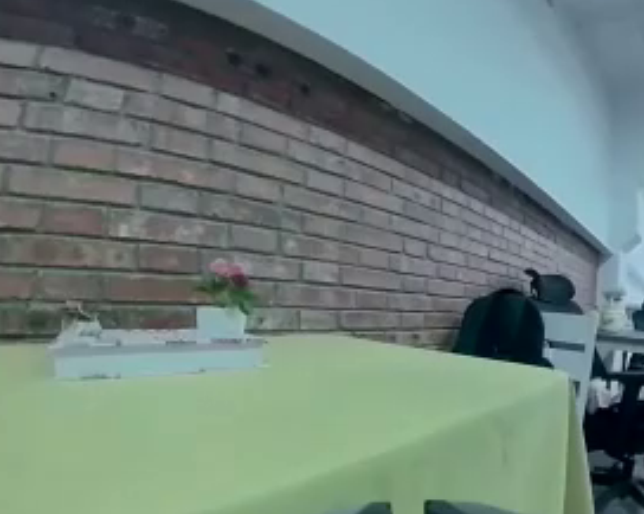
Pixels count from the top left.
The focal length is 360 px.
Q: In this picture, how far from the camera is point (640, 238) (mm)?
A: 2373 mm.
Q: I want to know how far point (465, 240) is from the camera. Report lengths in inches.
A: 50.7 in.
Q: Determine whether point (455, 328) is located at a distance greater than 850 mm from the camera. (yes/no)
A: Yes.
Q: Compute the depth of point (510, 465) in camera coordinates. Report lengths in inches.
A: 11.0 in.
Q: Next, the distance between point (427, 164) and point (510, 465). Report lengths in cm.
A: 104.7 cm.
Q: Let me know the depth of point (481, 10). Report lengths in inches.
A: 48.1 in.
